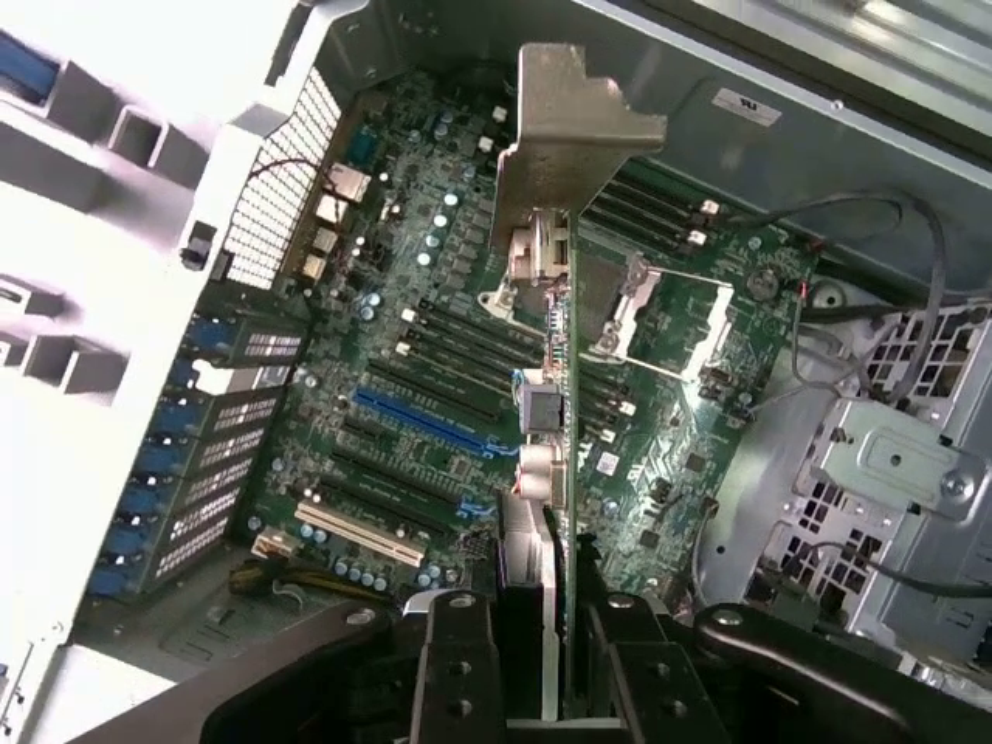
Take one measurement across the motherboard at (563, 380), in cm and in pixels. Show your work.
True size ~ 30.5 cm
Opposite edges: (286, 280), (737, 444)
Size in the image = sqrt((737 - 286)**2 + (444 - 280)**2) = 480 px
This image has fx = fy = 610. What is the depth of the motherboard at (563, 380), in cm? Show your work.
Distance = focal length * true size / size in the image = 610 * 30.5 / 480 = 38.8 cm
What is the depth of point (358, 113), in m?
0.370
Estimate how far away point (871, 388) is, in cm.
38.9
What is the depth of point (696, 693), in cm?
7.9
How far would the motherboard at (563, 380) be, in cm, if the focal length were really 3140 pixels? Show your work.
Distance = focal length * true size / size in the image = 3140 * 30.5 / 480 = 199.5 cm
